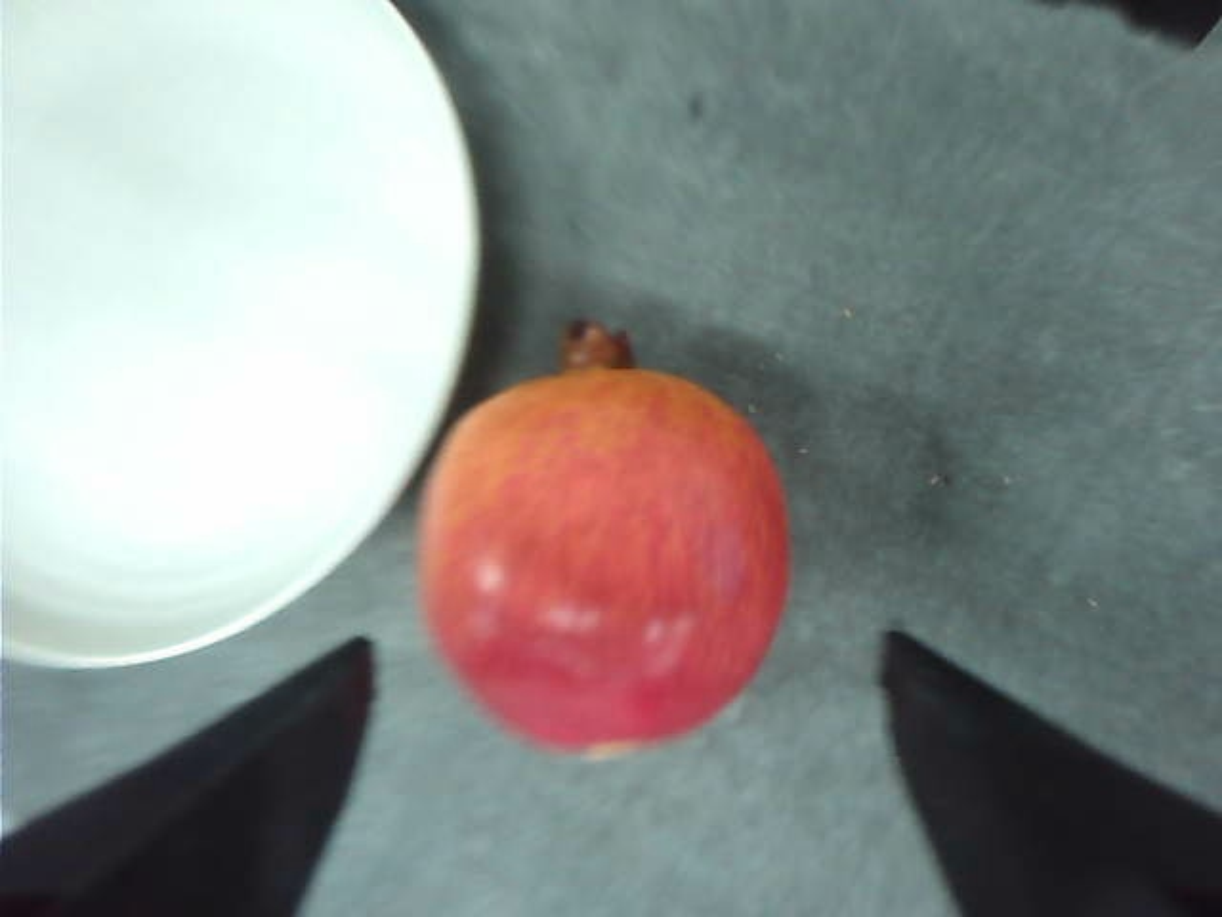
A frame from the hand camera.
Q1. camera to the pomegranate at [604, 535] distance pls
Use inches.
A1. roughly 5.8in

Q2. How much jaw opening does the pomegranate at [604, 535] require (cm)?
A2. roughly 7.3cm

